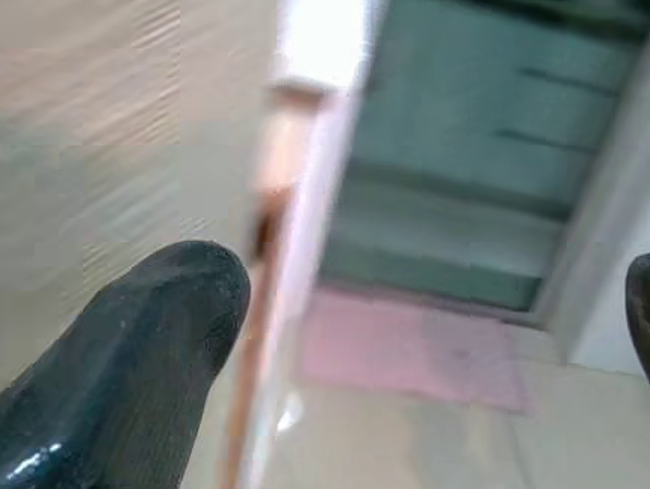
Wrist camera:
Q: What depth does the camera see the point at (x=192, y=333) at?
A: 8.3 cm
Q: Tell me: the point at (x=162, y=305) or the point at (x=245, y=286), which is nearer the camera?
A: The point at (x=162, y=305)
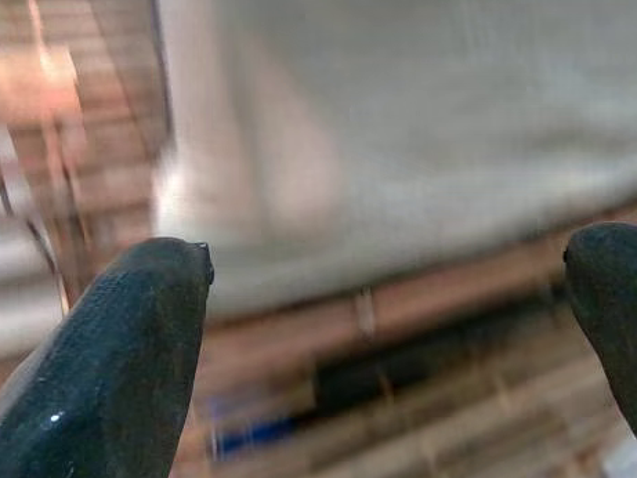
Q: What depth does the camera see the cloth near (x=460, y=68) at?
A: 19.4 cm
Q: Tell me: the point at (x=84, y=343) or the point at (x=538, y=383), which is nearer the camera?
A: The point at (x=84, y=343)
